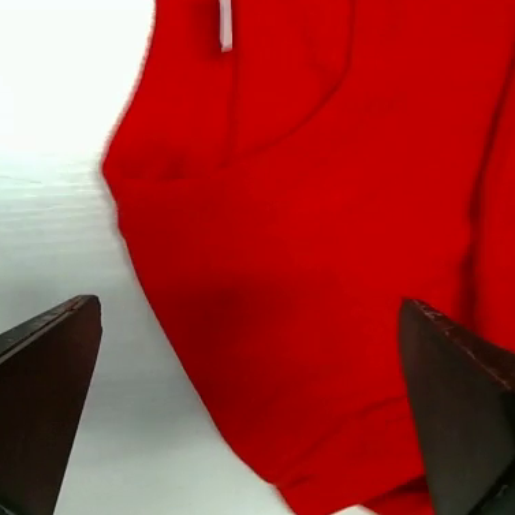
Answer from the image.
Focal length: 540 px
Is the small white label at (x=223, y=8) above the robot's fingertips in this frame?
Yes.
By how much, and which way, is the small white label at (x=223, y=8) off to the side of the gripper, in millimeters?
Maybe 13 mm left.
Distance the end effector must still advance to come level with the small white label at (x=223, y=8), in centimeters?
Estimated 13.6 cm.
